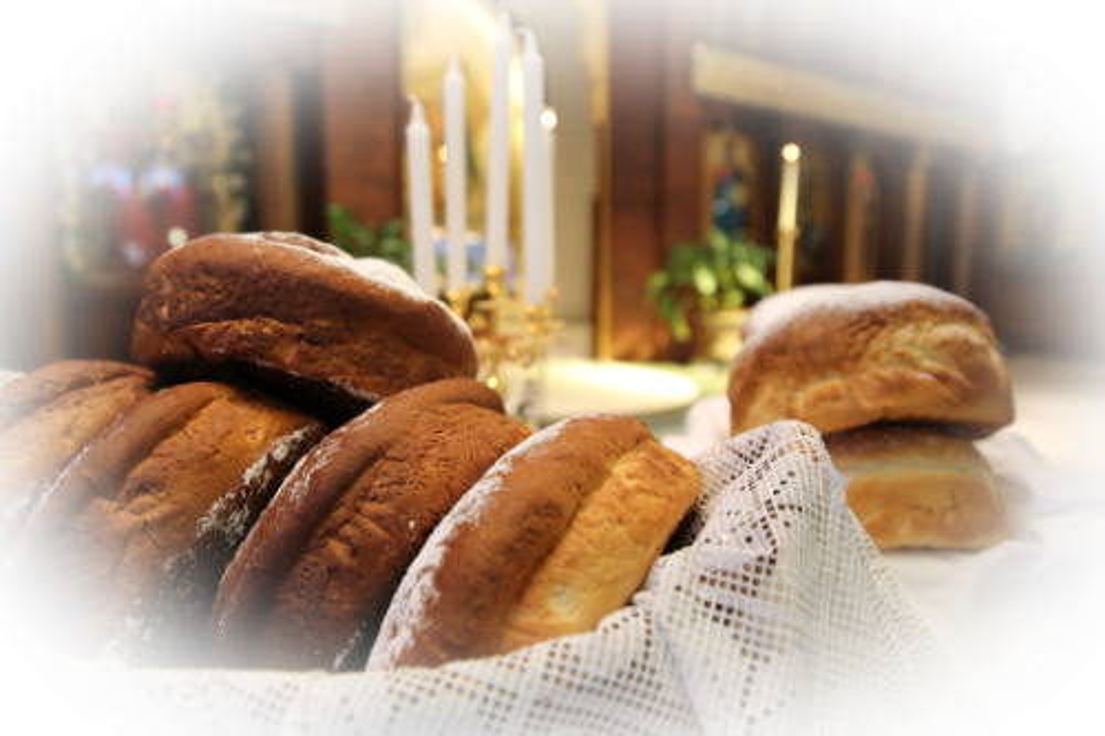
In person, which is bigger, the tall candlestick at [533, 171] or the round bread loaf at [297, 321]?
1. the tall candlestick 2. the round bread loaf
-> 1. the tall candlestick
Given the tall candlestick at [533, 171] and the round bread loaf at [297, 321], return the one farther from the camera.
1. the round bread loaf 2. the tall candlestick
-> 2. the tall candlestick
